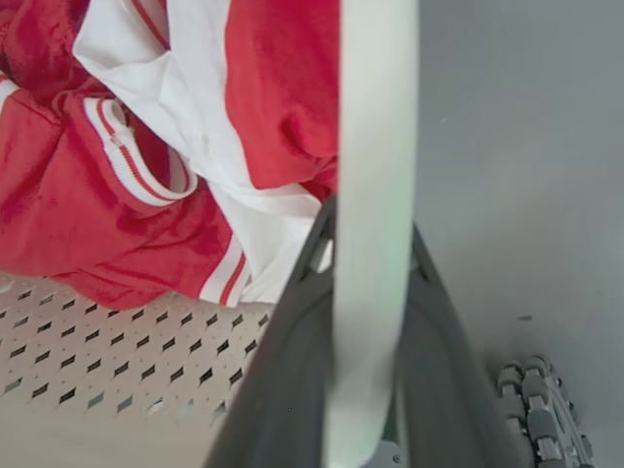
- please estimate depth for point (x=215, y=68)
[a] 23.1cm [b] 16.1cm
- [b] 16.1cm
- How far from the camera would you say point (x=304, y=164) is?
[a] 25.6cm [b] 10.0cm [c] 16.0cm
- [c] 16.0cm
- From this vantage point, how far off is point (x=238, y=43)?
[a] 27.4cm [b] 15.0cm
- [b] 15.0cm
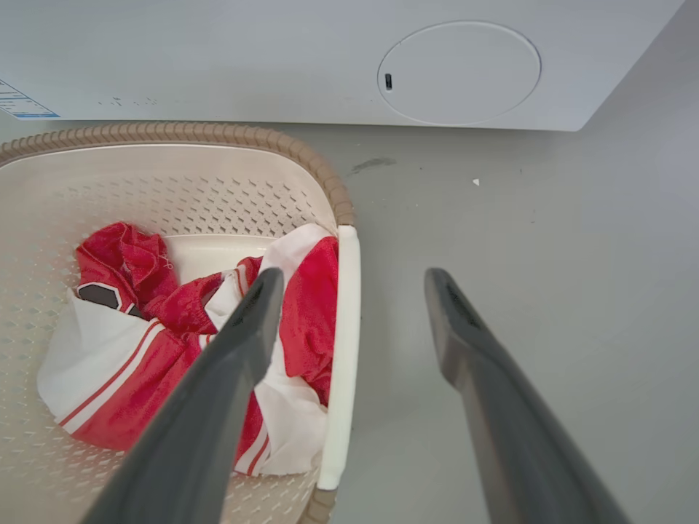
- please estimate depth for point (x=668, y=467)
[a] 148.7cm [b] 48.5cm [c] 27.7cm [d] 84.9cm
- [c] 27.7cm
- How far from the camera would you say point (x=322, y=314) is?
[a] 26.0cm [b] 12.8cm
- [a] 26.0cm
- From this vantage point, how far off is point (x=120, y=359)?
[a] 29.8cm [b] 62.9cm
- [a] 29.8cm
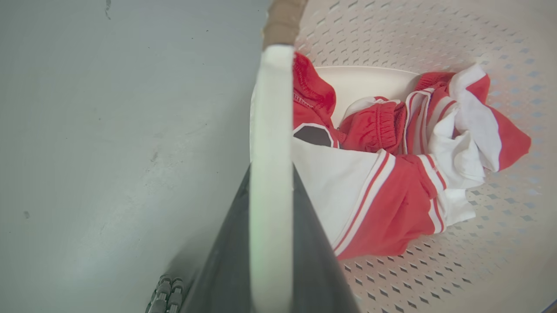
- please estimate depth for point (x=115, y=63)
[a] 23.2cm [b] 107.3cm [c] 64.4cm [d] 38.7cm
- [d] 38.7cm
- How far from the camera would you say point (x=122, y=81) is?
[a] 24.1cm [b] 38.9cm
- [b] 38.9cm
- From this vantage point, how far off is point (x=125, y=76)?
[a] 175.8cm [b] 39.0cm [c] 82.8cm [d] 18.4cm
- [b] 39.0cm
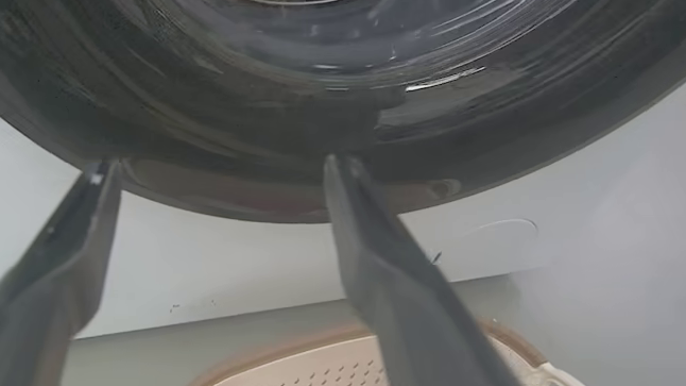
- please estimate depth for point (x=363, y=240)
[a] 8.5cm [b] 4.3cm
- [a] 8.5cm
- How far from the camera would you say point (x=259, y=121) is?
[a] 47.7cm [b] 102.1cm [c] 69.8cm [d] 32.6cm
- [d] 32.6cm
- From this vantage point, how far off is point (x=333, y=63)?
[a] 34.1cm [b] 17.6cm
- [a] 34.1cm
